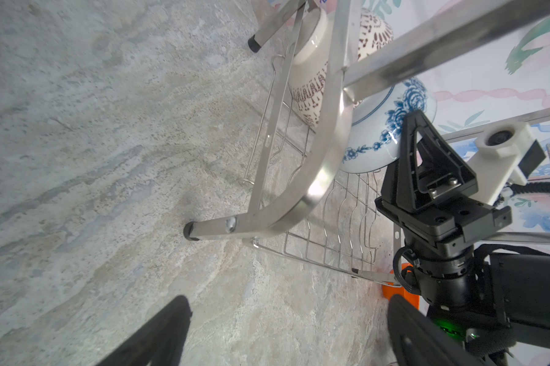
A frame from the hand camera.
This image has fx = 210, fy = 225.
Query: Distance from the jaw tips to the blue floral bowl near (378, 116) along the approach axis? Answer in millimetres. No need to be exact.
Result: 120
Query: Sideways, where's the blue floral bowl compared to the fingertips? Answer in millimetres. No need to be exact.
Result: right: 76
Query: Looking at this wrist-camera photo, should the end effector go up or down to be pointed right at the blue floral bowl?
Result: up
